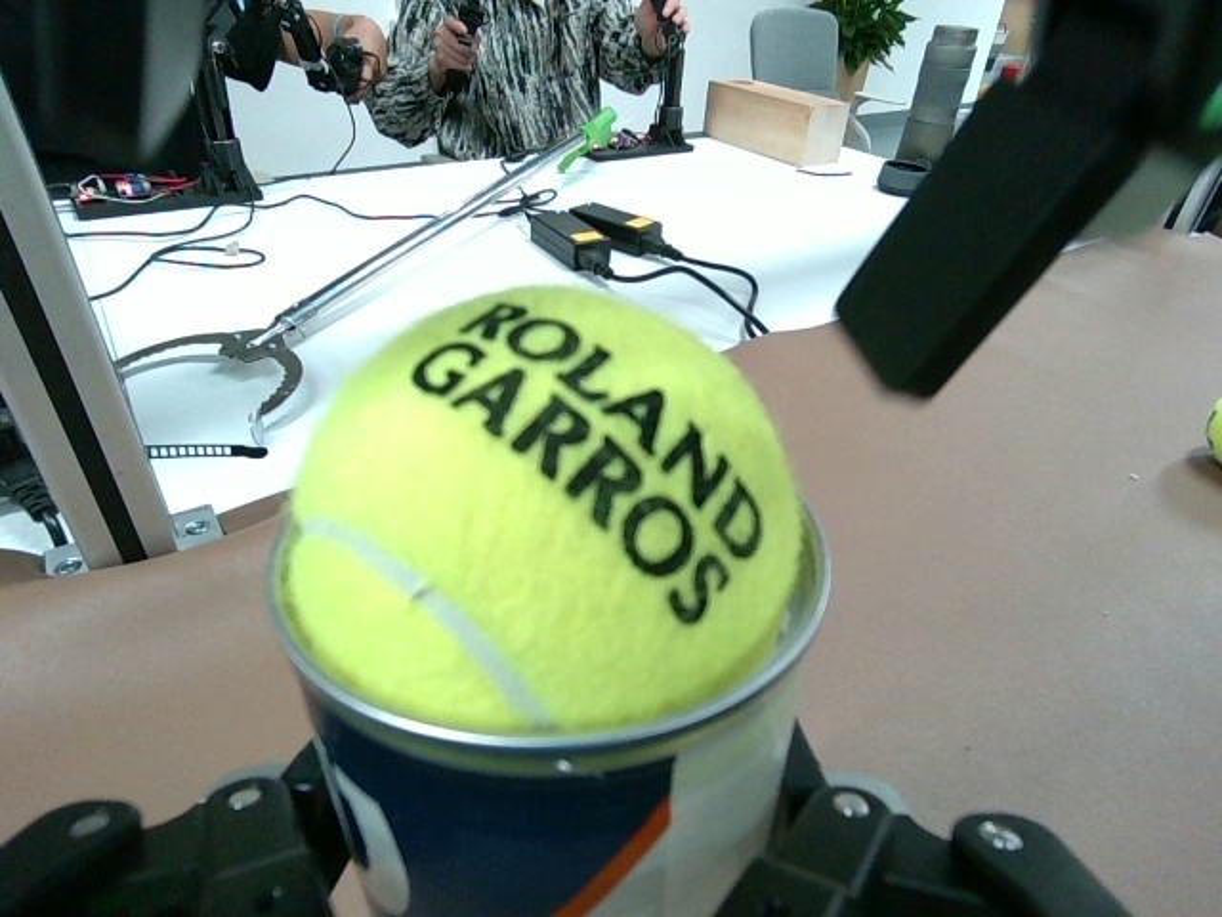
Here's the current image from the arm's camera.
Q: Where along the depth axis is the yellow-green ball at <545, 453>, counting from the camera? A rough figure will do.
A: approx. 8 cm
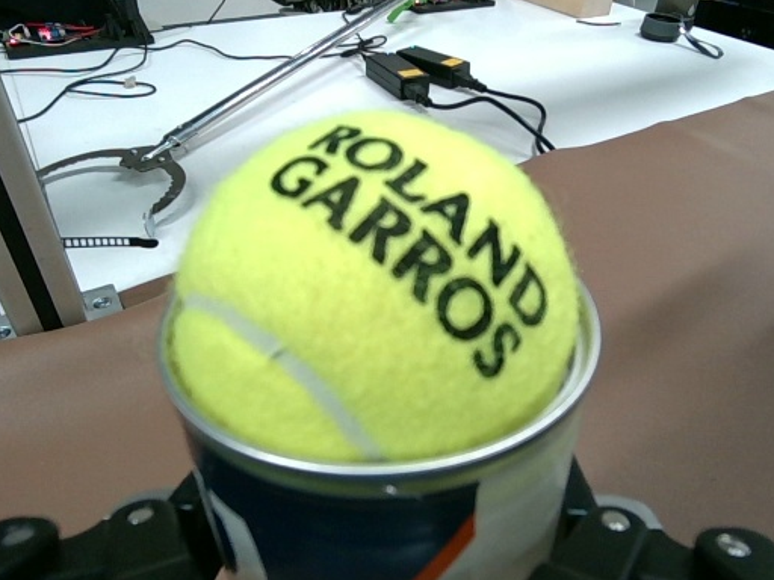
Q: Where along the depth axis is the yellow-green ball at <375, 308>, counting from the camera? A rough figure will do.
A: approx. 8 cm
